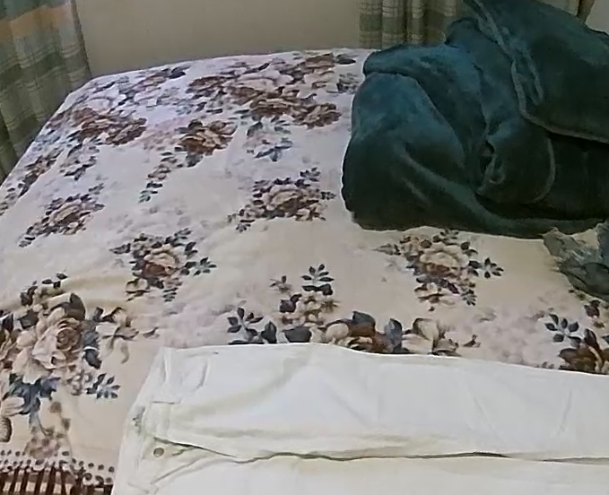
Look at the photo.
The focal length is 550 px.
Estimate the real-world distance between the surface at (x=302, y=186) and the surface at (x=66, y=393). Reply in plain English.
Just about 2 ft.
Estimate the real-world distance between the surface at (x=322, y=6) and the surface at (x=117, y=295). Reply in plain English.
Just about 5 ft.
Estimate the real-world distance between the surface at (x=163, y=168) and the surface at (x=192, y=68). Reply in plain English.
Just about 2 ft.
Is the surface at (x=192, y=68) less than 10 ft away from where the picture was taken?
Yep.
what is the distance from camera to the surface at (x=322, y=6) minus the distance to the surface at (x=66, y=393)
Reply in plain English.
Depth difference is 4 ft.
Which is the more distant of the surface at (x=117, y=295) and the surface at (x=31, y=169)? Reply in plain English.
The surface at (x=31, y=169), by depth.
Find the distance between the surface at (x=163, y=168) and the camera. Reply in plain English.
The surface at (x=163, y=168) sits about 5 ft away.
